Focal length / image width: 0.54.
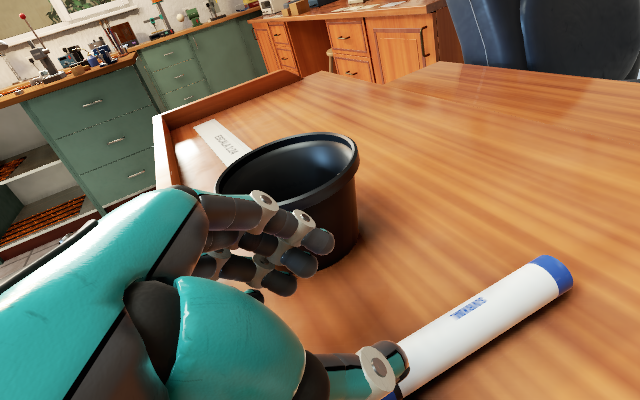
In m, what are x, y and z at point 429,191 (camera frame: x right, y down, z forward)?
(0.075, -0.006, 0.244)

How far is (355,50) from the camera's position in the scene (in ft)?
6.755

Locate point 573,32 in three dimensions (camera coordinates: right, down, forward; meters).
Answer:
(0.497, -0.328, 0.696)

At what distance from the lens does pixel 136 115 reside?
2168 millimetres

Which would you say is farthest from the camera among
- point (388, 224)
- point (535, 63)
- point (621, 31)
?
point (621, 31)

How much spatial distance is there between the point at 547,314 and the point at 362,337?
79mm

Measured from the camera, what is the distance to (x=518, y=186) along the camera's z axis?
223 millimetres

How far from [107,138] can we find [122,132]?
9.2cm

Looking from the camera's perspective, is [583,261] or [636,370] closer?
[636,370]

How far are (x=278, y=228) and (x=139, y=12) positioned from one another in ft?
15.831

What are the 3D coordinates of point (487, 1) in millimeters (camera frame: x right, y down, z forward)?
(298, -353, 631)

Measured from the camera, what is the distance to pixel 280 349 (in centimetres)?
6.0

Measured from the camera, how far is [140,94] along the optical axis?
2.132 metres

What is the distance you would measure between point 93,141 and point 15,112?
2.930 feet

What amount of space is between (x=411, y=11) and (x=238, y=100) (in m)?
1.182

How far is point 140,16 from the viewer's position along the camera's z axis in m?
3.985

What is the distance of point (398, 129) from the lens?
0.341 m

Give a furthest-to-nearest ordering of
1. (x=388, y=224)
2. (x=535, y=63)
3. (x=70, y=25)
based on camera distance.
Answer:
(x=70, y=25)
(x=535, y=63)
(x=388, y=224)

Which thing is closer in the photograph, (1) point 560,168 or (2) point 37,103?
(1) point 560,168

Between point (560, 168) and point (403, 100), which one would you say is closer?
point (560, 168)

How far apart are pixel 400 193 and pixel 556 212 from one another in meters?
0.093

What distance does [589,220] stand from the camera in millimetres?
185

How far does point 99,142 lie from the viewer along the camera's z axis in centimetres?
214.6
